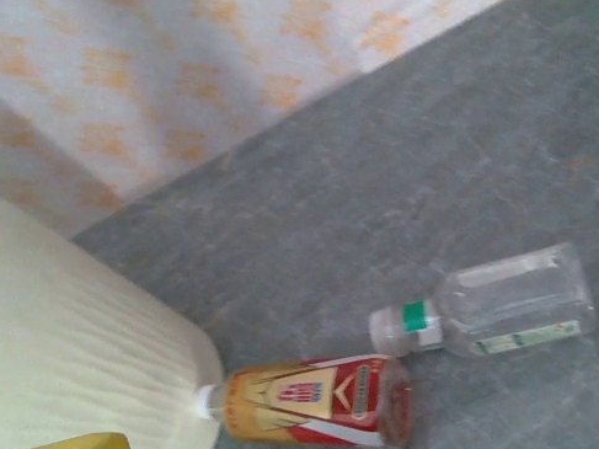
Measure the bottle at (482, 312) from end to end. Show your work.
Actual size ≈ 15.9 cm
Opposite edges: (372, 341), (586, 285)
Apparent size = √((586 − 372)² + (341 − 285)²) = 221 px
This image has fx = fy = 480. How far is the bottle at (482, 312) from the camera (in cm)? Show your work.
Depth = focal length × actual size ÷ apparent size = 480 × 15.9 ÷ 221 = 34.5 cm
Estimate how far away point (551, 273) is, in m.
0.33
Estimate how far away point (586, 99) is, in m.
0.45
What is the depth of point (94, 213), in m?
0.67
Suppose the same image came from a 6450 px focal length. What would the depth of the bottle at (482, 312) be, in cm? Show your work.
Depth = focal length × actual size ÷ apparent size = 6450 × 15.9 ÷ 221 = 464.0 cm
